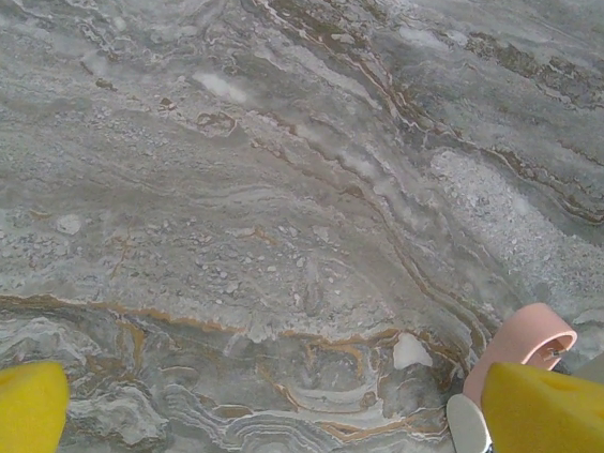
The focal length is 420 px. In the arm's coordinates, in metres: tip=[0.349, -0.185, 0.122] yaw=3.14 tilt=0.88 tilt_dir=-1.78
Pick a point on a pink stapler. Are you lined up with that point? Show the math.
Pink stapler: pixel (521, 346)
Where the gripper would land if lowered vertically: (218, 398)
Error right in the image: about 0.108 m
Error up in the image: about 0.018 m
Image right, in the arm's axes = (cos(yaw), sin(yaw)) = (cos(3.14), sin(3.14)) = (-1.000, 0.002)
Image up, in the arm's axes = (-sin(yaw), cos(yaw)) = (-0.002, -1.000)
Move = error right * image right + error up * image up = 0.108 * (-1.000, 0.002) + 0.018 * (-0.002, -1.000) = (-0.108, -0.018) m
Target = tip + move = (0.349, -0.185) + (-0.108, -0.018) = (0.241, -0.203) m
Length of the move = sqrt((-0.108)^2 + (-0.018)^2) = 0.109 m
Lined up (within 0.02 m)? 0.109 >= 0.02, so no
